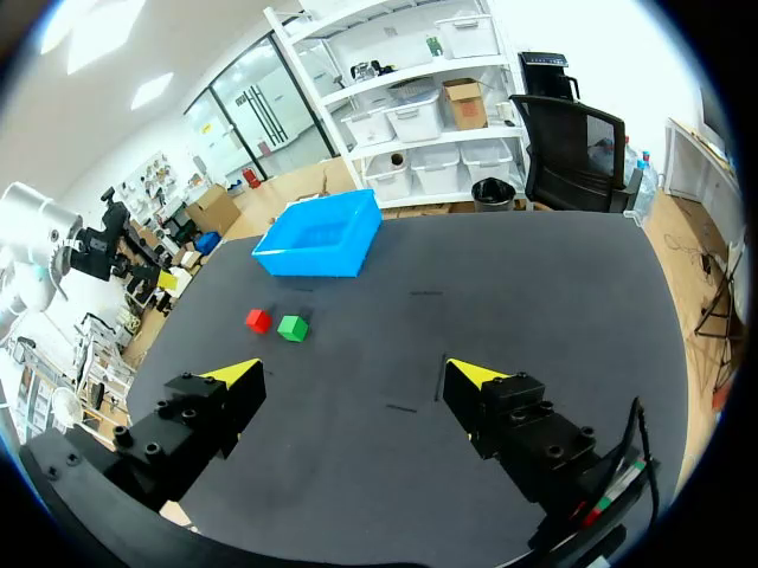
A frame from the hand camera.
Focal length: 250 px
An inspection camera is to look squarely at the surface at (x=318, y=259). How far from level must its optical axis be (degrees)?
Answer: About 2°
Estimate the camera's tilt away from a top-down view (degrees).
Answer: About 45°
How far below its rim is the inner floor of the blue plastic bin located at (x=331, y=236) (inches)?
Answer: About 2.8 in
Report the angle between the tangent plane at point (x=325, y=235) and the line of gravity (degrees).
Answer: About 86°
